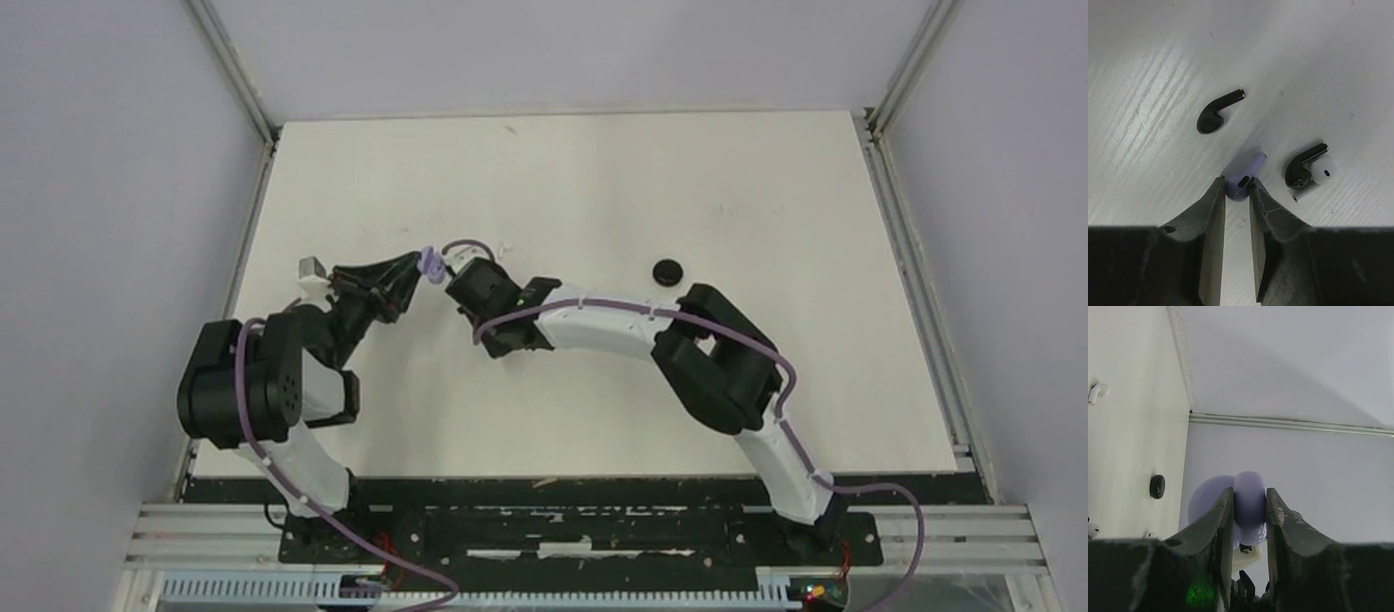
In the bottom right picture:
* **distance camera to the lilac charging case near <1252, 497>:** 139 millimeters.
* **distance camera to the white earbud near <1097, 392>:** 260 millimeters.
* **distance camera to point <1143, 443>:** 436 millimeters.
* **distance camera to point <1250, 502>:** 138 millimeters.
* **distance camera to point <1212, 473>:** 973 millimeters.
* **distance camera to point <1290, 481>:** 990 millimeters.
